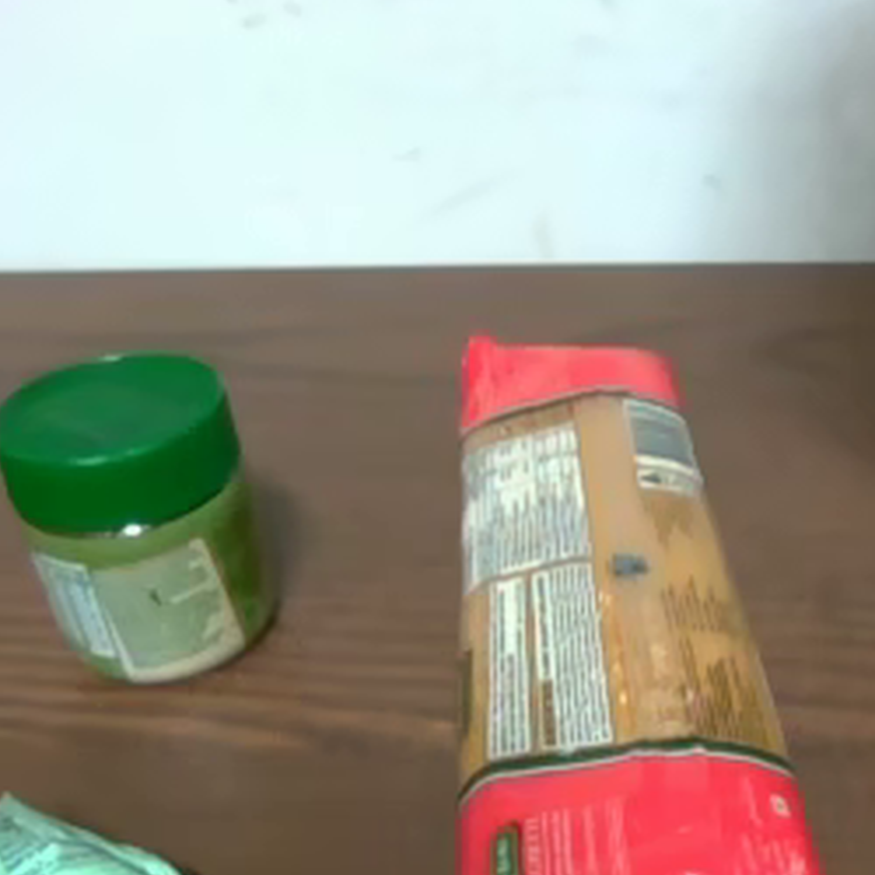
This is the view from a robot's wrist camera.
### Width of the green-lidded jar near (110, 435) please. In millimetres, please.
61 millimetres

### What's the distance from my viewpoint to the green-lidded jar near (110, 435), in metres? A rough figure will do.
0.32 metres

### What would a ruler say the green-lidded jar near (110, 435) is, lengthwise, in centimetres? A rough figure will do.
10 centimetres

